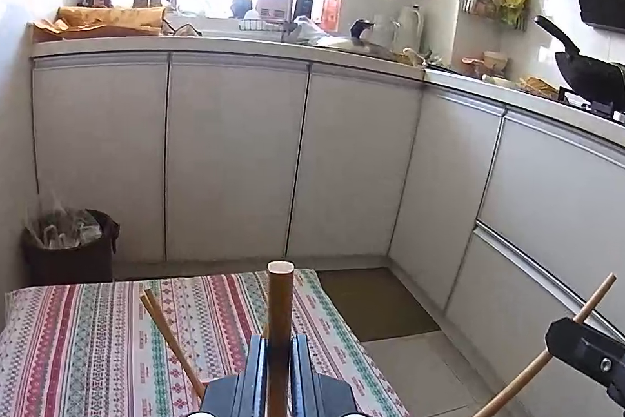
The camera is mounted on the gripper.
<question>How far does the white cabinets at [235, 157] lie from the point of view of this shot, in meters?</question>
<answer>1.153 meters</answer>
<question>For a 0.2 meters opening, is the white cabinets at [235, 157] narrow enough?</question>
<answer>no</answer>
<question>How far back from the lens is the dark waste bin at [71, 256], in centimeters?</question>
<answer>87.9 centimeters</answer>
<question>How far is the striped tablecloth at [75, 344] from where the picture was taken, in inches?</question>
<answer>22.0 inches</answer>
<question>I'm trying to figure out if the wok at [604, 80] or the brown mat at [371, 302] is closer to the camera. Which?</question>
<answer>the wok</answer>
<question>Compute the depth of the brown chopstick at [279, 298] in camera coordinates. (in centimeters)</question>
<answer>11.3 centimeters</answer>
